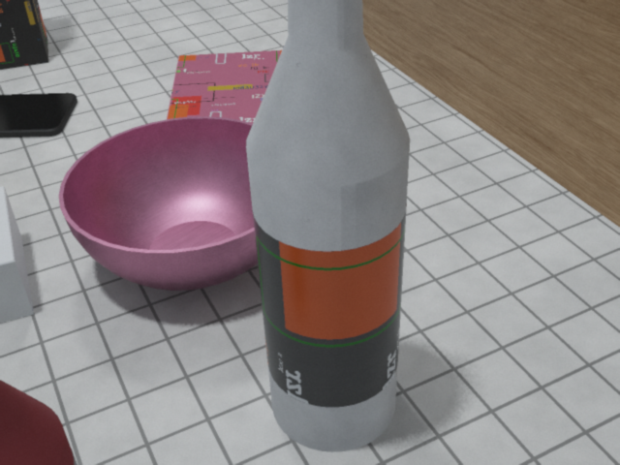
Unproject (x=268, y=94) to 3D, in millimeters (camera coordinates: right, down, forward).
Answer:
(-18, -60, 331)

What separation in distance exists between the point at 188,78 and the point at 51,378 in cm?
39.7

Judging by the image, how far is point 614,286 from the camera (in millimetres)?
539

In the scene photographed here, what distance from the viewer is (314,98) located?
1.029ft

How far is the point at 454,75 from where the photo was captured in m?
2.210

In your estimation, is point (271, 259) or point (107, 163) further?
point (107, 163)

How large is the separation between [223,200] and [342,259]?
0.285m

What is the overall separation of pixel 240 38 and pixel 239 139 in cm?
32.9

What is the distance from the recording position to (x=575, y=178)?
1.774 meters

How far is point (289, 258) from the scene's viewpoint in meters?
0.354

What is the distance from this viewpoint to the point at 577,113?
6.597 feet

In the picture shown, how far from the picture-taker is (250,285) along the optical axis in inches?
21.76

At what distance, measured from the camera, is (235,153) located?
614mm

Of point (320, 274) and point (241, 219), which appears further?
point (241, 219)

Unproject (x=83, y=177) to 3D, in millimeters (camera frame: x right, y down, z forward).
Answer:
(-170, -41, 569)

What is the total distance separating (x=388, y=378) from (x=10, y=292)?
26.9 cm

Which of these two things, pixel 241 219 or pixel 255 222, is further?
pixel 241 219
